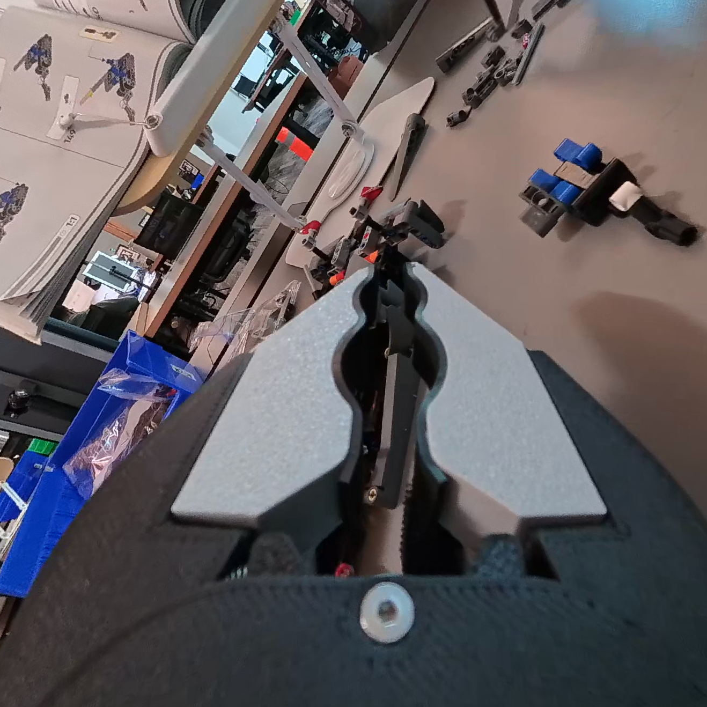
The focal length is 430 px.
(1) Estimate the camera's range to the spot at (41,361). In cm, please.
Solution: ~73.5 centimetres
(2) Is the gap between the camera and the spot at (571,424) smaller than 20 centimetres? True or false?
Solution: true
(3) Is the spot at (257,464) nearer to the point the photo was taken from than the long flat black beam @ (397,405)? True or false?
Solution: true
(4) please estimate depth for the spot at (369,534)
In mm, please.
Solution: ~211 millimetres
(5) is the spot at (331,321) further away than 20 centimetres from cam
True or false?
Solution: false
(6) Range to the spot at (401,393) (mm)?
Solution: ~218 millimetres
